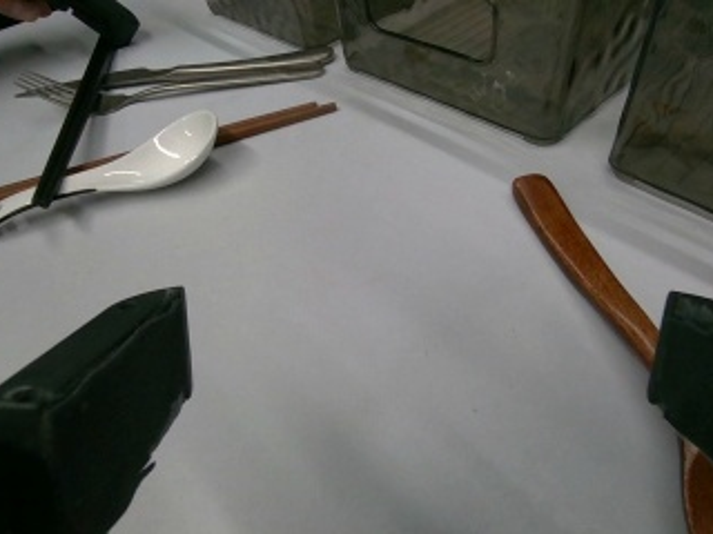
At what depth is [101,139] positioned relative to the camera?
0.961 ft

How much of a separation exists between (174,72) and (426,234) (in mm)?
229

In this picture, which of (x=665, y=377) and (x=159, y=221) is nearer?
(x=665, y=377)

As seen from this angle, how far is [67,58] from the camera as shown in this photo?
0.385 m

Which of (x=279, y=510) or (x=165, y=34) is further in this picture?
(x=165, y=34)

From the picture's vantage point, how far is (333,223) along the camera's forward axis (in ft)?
0.695

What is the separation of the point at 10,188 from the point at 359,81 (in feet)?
0.658

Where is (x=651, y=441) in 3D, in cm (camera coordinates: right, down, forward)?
(8.3, 4.9, 13.2)

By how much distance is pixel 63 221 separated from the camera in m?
0.246

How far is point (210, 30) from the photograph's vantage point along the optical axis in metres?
0.377

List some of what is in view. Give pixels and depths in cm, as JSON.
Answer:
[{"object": "reddish wooden spoon", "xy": [582, 261], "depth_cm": 17.0}]

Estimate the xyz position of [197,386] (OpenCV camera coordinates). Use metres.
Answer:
(-0.055, 0.042, 0.170)

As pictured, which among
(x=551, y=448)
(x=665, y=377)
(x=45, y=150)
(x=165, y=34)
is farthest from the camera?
(x=165, y=34)

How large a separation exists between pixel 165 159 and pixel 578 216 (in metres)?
0.195

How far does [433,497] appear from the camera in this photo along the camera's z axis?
0.133 m

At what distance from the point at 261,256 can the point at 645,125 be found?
15.9cm

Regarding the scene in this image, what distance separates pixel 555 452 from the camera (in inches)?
5.32

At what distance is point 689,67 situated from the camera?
0.512ft
